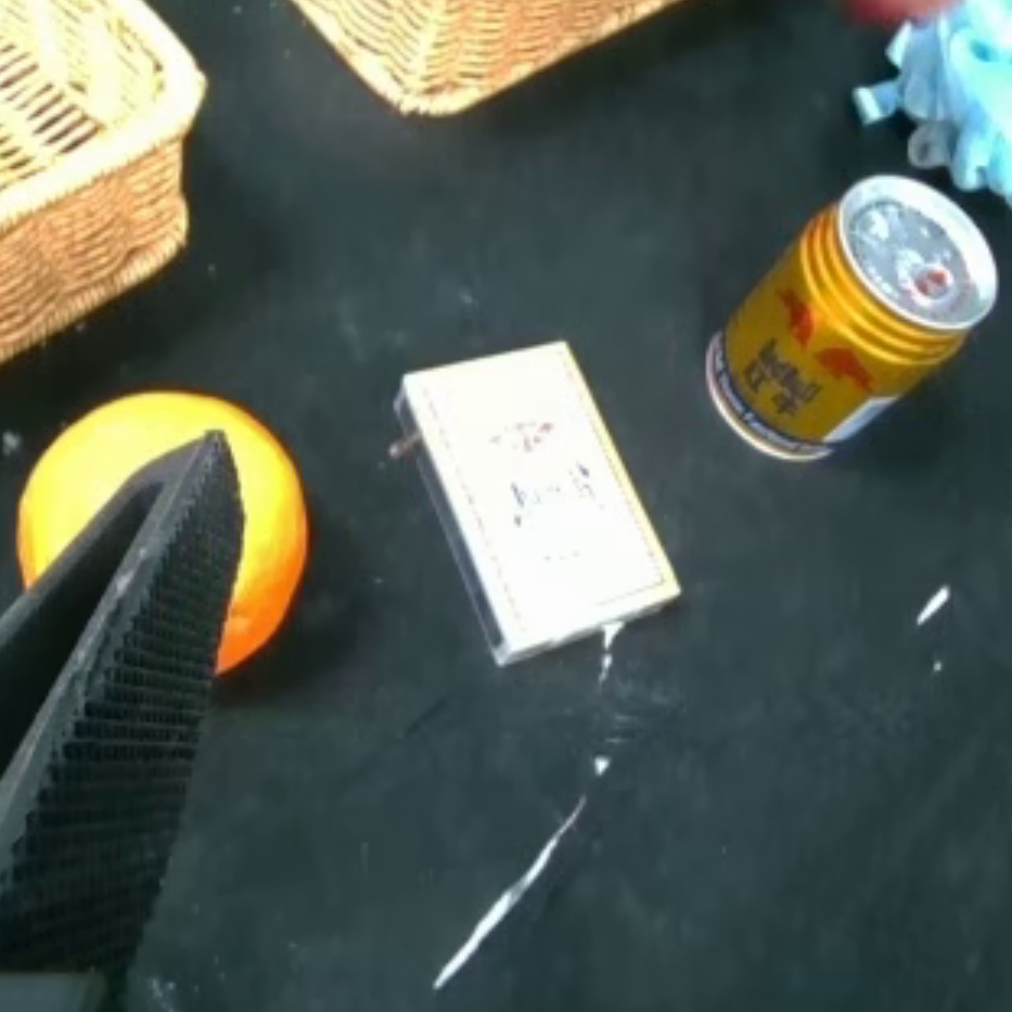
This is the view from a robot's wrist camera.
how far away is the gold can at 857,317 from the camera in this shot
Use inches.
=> 13.2in
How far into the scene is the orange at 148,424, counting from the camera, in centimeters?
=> 25.7cm
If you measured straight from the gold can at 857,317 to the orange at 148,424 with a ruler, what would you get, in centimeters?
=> 21.6cm
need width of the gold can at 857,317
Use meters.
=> 0.061m
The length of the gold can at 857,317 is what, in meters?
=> 0.108m
